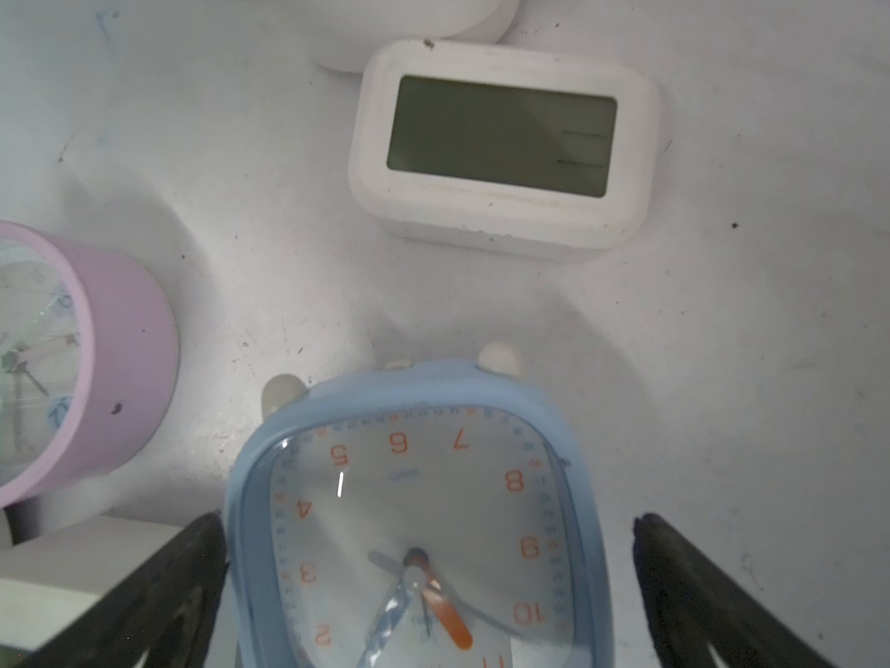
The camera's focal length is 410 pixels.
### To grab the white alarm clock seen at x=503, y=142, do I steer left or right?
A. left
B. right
B.

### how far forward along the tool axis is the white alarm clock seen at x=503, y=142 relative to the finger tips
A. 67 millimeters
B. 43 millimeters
A.

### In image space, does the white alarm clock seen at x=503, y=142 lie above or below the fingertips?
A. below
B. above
B.

